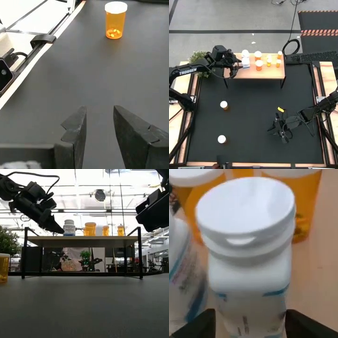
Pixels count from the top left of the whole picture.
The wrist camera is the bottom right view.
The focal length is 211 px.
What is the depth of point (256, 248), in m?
0.074
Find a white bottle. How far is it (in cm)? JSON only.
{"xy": [247, 257], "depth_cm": 7.5}
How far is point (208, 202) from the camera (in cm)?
8.0
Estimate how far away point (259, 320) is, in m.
0.104
